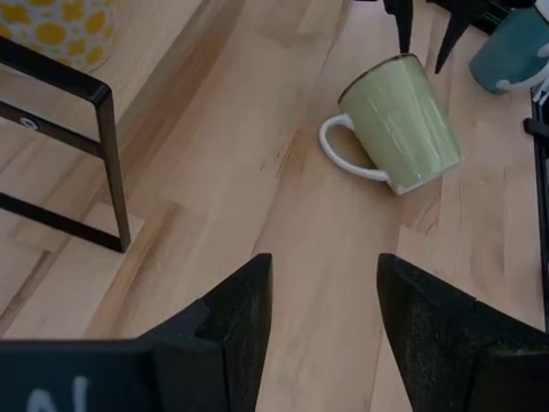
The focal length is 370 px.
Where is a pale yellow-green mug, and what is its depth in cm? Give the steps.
Position in the image: (395, 118)
Endpoints: (357, 78), (413, 189)
Size in pixels = sqrt((413 - 357)**2 + (189 - 78)**2) = 124 px
Physical size ~ 12.7 cm
Distance from the camera = focal length * physical size / size in pixels = 370 * 12.7 / 124 = 37.9 cm
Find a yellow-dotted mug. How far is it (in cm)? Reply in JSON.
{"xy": [62, 28], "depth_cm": 16.0}
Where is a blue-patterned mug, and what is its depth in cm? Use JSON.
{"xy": [517, 58], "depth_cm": 50.6}
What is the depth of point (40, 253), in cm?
27.6
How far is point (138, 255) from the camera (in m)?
0.299
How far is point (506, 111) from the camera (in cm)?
55.9
